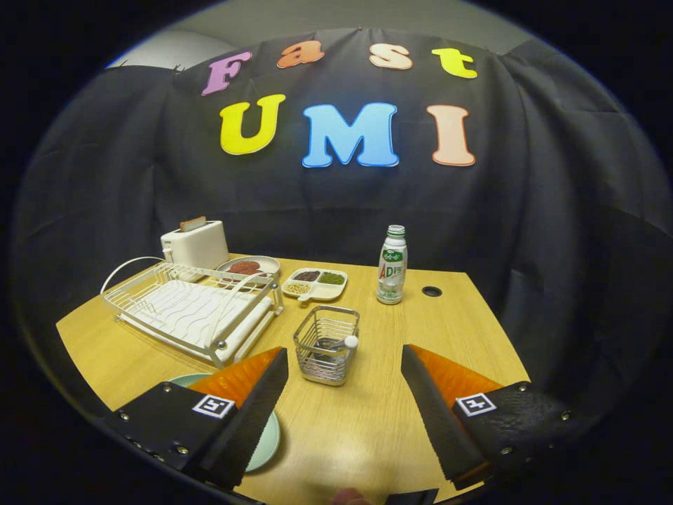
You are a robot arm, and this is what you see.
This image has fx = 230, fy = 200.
Q: Is the small dish at pixel [249, 267] out past 30 centimetres from the camera? Reply YES or NO.
A: YES
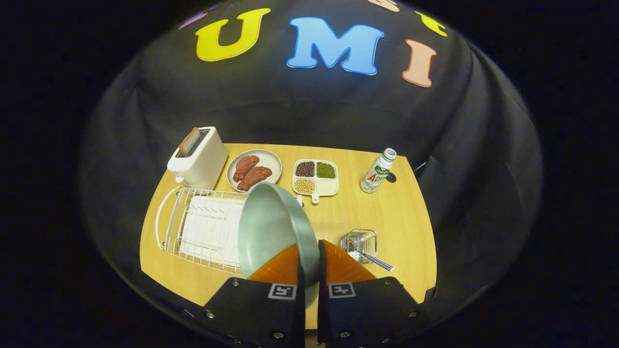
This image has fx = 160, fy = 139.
Q: Is the green plate at pixel [271, 232] out past 50 centimetres from the camera? Reply YES or NO.
A: NO
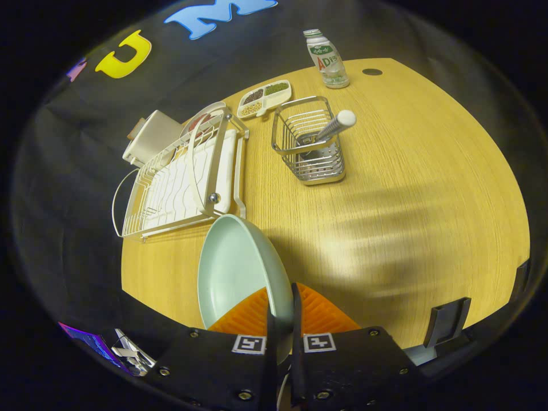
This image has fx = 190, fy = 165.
Q: Is the wooden bench at pixel [417, 188] out past 37 centimetres from the camera? Reply YES or NO.
A: NO
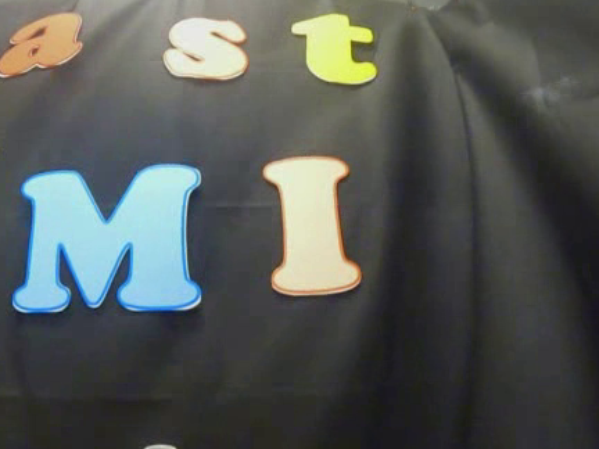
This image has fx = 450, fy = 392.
Q: Is pixel [222, 166] out past 50 centimetres from the camera? Reply YES or NO.
A: YES
